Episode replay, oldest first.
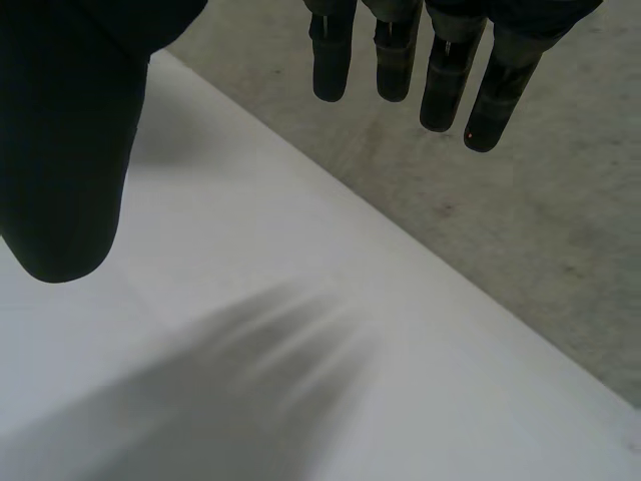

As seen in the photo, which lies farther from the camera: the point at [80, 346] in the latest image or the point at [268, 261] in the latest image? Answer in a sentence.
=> Comparing the point at [268, 261] in the latest image and the point at [80, 346] in the latest image, the more distant object is the point at [268, 261] in the latest image.
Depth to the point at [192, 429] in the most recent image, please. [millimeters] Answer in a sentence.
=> The range from the camera to the point at [192, 429] in the most recent image is 282 mm.
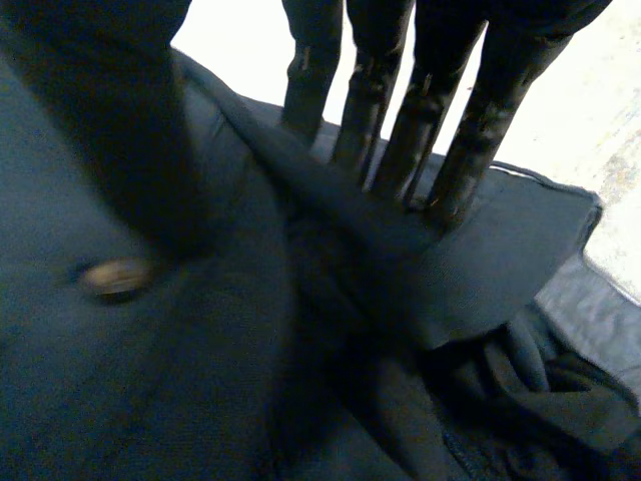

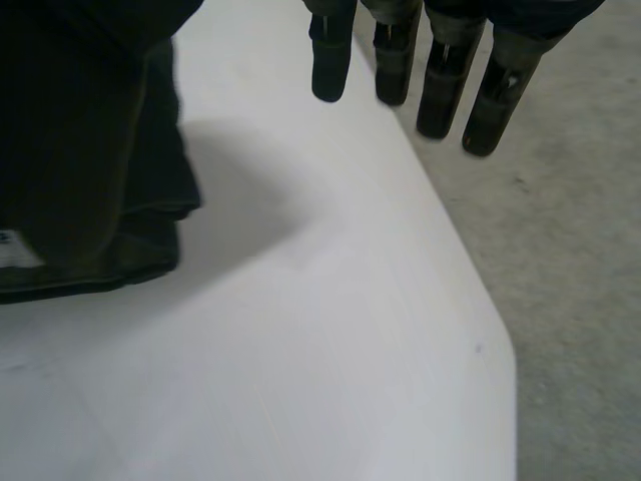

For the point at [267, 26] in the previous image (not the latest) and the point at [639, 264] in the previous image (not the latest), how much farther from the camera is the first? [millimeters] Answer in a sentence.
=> The additional distance from the camera to the point at [267, 26] in the previous image (not the latest), beyond the point at [639, 264] in the previous image (not the latest), is 237 mm.
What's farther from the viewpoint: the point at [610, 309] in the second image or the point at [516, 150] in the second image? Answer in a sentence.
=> Depth comparison of the point at [610, 309] in the second image and the point at [516, 150] in the second image: the farther is the point at [516, 150] in the second image.
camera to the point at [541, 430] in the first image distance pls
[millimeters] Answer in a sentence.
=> The distance from the camera to the point at [541, 430] in the first image is 435 mm.
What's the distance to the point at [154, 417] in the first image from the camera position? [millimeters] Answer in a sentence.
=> The depth at the point at [154, 417] in the first image is 277 mm.
